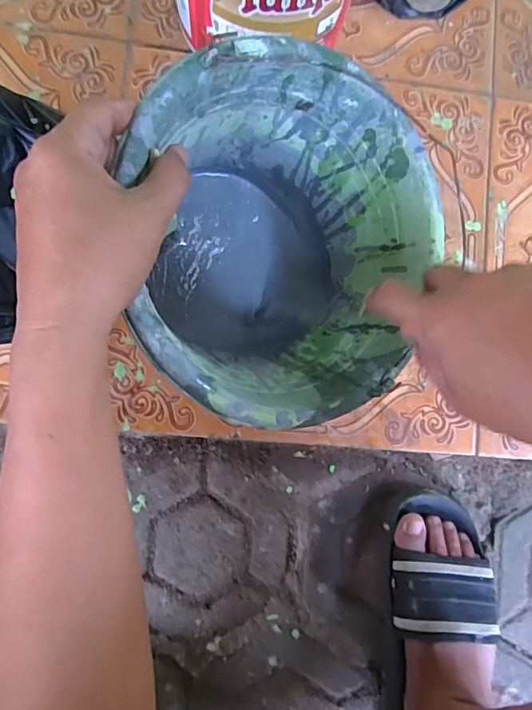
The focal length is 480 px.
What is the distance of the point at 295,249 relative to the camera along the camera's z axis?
477mm

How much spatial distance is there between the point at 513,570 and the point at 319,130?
0.48 m

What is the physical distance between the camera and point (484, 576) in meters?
0.48

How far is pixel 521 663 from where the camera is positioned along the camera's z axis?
1.720ft

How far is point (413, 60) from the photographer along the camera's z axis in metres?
0.53

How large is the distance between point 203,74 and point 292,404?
21.2cm

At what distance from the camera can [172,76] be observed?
273 mm

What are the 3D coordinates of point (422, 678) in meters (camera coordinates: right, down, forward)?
(0.141, 0.292, 0.435)

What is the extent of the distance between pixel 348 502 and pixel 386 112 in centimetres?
37.4

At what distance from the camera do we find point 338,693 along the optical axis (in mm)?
499

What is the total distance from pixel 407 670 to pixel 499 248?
1.443 ft

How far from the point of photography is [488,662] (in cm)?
45.4

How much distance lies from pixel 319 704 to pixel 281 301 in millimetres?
416

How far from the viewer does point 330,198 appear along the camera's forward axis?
0.43m

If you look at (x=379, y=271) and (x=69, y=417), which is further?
(x=379, y=271)

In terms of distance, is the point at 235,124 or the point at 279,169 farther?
the point at 279,169

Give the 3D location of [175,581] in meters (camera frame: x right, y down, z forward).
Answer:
(-0.094, 0.234, 0.497)

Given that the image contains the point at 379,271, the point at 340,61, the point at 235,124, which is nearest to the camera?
the point at 340,61

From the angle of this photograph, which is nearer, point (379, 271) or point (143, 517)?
point (379, 271)

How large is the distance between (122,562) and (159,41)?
514 millimetres

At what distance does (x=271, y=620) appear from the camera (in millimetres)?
502

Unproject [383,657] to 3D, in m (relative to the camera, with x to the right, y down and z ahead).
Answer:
(0.123, 0.317, 0.504)

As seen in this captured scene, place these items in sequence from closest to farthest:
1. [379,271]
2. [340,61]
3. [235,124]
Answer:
1. [340,61]
2. [235,124]
3. [379,271]
